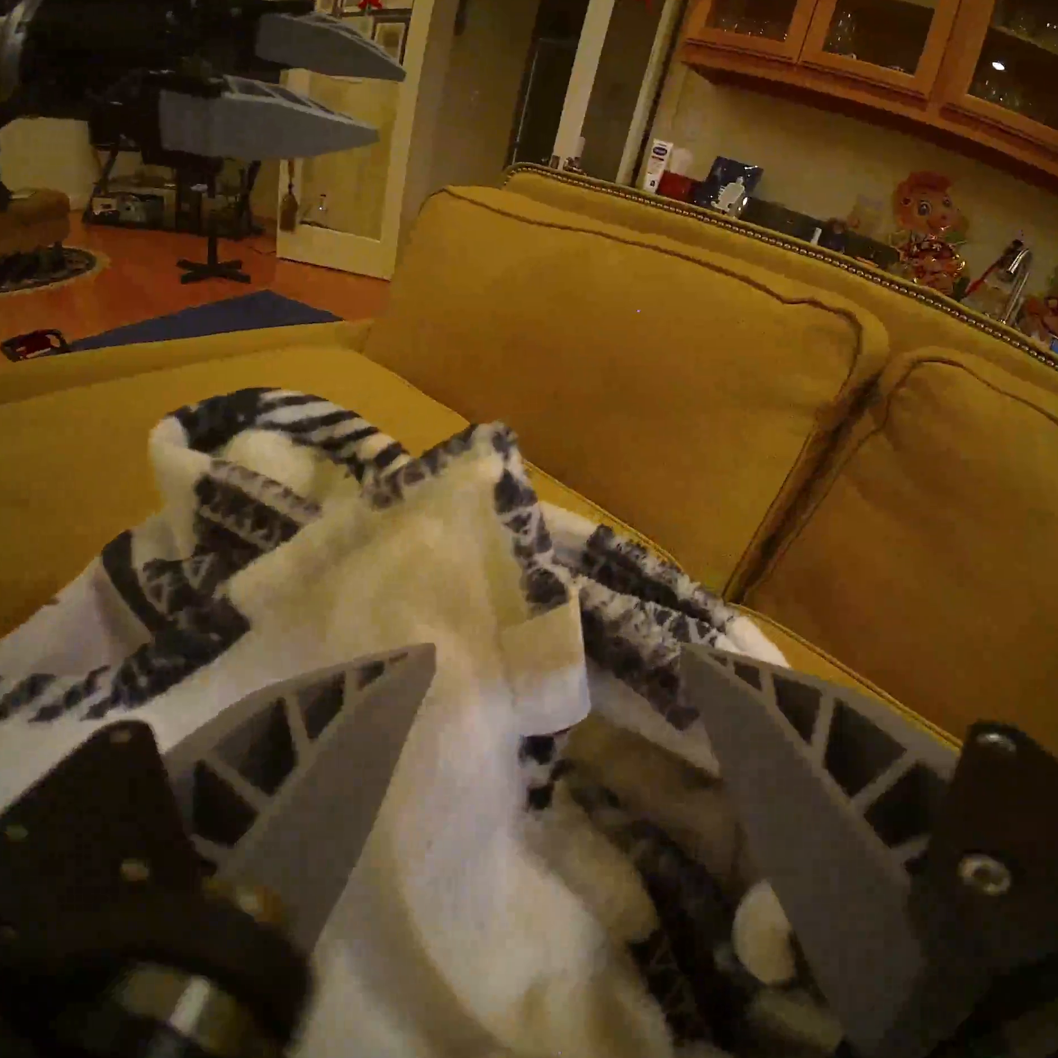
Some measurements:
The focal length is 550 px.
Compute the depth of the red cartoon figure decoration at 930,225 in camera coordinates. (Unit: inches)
63.1

